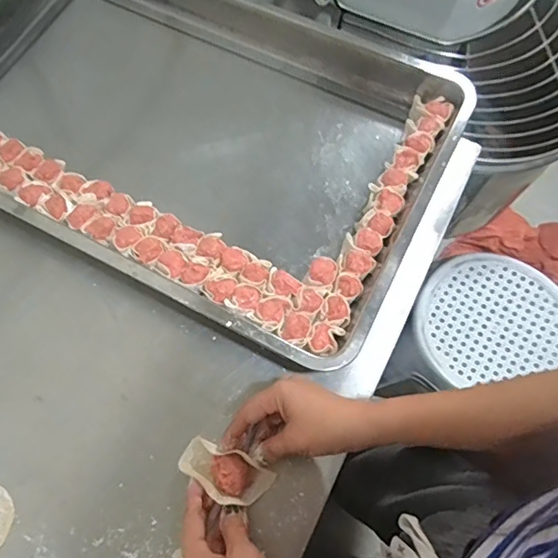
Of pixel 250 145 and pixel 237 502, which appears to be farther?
pixel 250 145

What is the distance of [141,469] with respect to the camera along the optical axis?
462mm

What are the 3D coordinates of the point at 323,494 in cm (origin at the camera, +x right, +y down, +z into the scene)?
(4.0, 20.1, 46.9)

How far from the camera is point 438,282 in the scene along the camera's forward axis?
3.059ft

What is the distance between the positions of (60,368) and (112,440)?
3.68 inches

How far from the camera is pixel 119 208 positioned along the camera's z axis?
20.94 inches

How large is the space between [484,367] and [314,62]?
0.563 metres

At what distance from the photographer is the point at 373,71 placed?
0.643 m

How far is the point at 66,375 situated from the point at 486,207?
2.764 feet

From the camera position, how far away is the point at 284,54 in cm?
65.6

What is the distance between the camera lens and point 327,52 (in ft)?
2.122

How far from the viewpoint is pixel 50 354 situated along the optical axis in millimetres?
502

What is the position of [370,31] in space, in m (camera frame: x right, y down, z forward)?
(0.132, -0.366, 0.780)

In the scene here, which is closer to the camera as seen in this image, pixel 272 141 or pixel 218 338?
pixel 218 338

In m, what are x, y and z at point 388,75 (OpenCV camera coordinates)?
(0.130, -0.245, 0.639)

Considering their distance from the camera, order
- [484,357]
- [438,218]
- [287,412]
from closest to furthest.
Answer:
[287,412] < [438,218] < [484,357]

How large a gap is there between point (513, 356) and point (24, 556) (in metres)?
0.787

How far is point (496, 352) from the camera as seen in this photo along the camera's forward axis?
0.894 m

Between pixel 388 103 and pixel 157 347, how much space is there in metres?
0.411

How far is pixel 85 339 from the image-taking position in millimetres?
508

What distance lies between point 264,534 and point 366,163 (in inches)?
16.42

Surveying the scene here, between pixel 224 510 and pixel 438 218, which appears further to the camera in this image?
pixel 438 218

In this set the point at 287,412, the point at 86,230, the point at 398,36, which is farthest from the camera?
the point at 398,36
